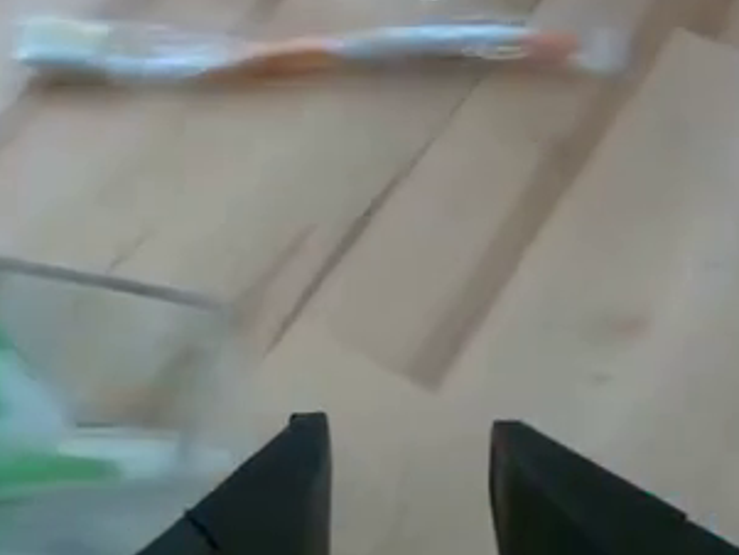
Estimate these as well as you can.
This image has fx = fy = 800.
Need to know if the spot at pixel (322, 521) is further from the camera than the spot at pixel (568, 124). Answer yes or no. No.
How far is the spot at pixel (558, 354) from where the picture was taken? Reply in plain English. The estimated depth of the spot at pixel (558, 354) from the camera is 0.212 m.
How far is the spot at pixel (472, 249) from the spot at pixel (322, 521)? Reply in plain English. Going straight from the spot at pixel (472, 249) to the spot at pixel (322, 521) covers 0.148 m.
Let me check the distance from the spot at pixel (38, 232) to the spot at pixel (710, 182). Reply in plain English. The real-world distance between the spot at pixel (38, 232) and the spot at pixel (710, 182) is approximately 0.202 m.
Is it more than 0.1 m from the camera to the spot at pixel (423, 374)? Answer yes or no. Yes.
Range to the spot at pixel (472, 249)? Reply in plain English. Relative to the camera, the spot at pixel (472, 249) sits at a depth of 0.230 m.
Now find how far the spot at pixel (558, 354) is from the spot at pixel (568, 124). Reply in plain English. The real-world distance between the spot at pixel (568, 124) and the spot at pixel (558, 354) is approximately 0.080 m.
